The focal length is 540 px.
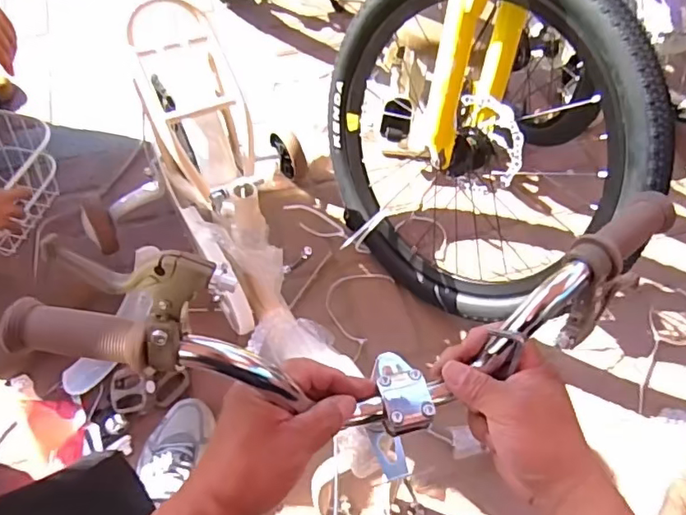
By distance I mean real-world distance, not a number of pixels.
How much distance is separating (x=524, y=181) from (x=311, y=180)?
44.5 centimetres

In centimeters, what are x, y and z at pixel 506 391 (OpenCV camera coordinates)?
(12.0, 9.8, 39.5)

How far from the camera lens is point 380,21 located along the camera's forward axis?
0.800 meters

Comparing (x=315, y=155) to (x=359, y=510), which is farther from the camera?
(x=315, y=155)

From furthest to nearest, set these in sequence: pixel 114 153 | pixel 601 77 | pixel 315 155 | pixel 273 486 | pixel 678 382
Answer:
pixel 114 153 > pixel 315 155 > pixel 678 382 > pixel 601 77 > pixel 273 486

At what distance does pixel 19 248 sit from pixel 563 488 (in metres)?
0.923

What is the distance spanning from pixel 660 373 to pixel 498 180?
0.455 m

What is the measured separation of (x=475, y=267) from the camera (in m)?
0.858

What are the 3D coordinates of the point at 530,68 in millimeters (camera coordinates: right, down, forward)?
(373, -376, 1068)

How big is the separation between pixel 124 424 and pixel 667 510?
0.820 m

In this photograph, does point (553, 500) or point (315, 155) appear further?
point (315, 155)

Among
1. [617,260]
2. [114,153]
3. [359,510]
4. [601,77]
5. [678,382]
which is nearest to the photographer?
[617,260]

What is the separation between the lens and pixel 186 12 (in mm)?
712

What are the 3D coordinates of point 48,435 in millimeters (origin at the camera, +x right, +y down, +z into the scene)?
(-426, 257, 778)

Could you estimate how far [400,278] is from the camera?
952mm

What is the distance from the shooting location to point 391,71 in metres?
1.114

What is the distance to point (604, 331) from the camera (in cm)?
94.0

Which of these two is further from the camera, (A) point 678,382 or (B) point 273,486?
(A) point 678,382

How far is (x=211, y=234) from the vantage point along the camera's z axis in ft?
2.513

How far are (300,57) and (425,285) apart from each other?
0.636 meters

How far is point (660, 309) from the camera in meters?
0.968

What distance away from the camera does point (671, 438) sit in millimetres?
821

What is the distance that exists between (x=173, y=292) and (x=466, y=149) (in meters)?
0.552
